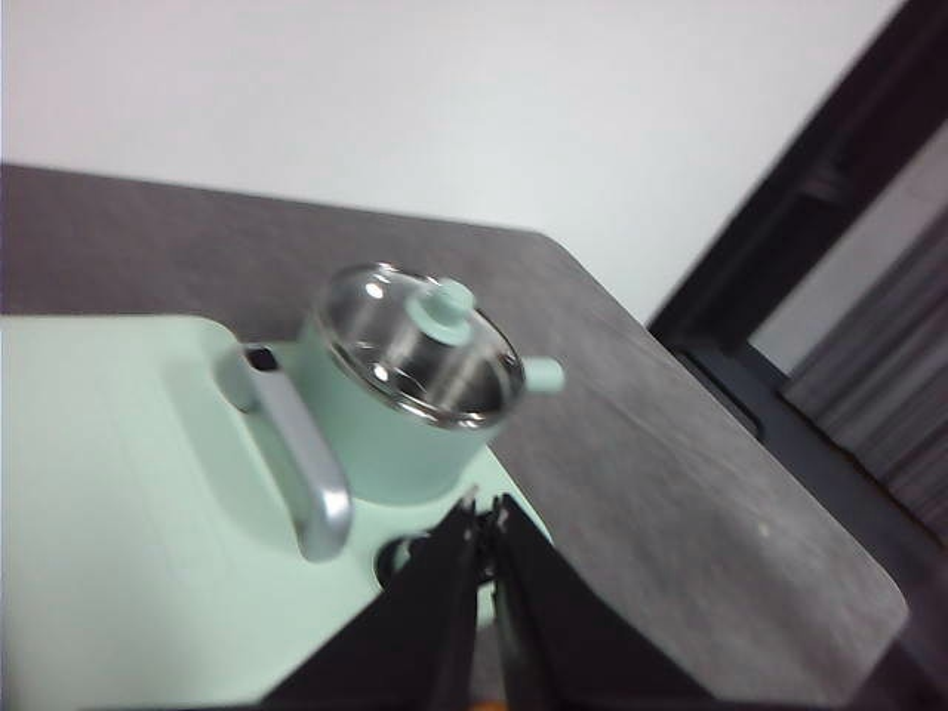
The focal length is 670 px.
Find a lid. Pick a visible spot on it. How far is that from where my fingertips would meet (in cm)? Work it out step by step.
Where the fingertips would meet: at (490, 517), depth ≈ 12.3 cm
Lid: at (406, 332), depth ≈ 46.7 cm
Ahead = object depth − fingertip depth = 46.7 − 12.3 = 34.4 cm
Right of the fingertips ≈ -5.6 cm
Down from the fingertips ≈ -4.6 cm
Total distance = √(ahead² + right² + down²) = √(34.4² + (-5.6)² + (-4.6)²) = 35.2 cm
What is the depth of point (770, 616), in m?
0.68
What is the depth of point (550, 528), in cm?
61.2
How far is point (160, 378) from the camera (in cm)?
39.7
